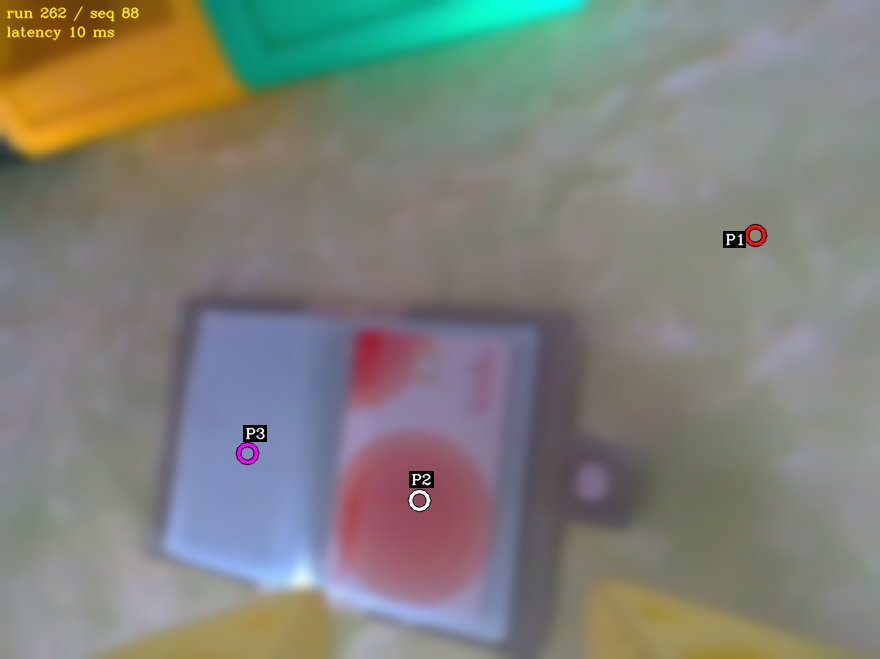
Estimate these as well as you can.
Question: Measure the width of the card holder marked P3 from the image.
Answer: roughly 10.2 centimetres

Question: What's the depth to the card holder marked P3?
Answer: roughly 21.8 centimetres

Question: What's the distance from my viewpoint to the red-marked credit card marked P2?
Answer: roughly 19.0 centimetres

